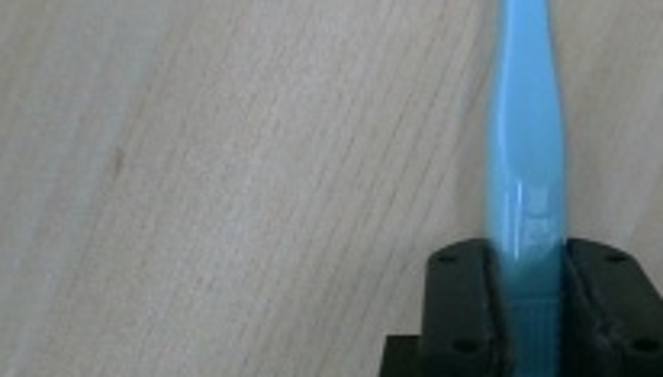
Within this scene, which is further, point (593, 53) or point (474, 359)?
point (593, 53)

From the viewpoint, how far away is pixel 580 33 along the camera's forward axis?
10.7 centimetres

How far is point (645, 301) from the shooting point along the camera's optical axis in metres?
0.075

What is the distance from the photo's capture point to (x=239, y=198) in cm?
11.7

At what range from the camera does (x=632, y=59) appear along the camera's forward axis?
106mm

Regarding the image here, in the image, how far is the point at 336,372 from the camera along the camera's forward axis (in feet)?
0.375

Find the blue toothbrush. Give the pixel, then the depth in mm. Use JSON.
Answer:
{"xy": [526, 185], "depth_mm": 94}

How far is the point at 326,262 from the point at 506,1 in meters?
0.050

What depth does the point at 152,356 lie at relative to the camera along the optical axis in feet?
0.394

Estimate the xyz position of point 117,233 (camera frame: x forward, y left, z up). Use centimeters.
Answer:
(12.1, 3.4, -0.8)

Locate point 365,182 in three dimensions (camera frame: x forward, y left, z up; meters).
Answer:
(0.114, -0.006, 0.001)

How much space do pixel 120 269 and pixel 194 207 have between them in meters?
0.016

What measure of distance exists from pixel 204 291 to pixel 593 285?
0.065 meters

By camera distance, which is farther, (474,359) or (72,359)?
(72,359)

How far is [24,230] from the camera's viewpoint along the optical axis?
12.4cm

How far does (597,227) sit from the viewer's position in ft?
0.347

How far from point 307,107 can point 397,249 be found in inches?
1.05
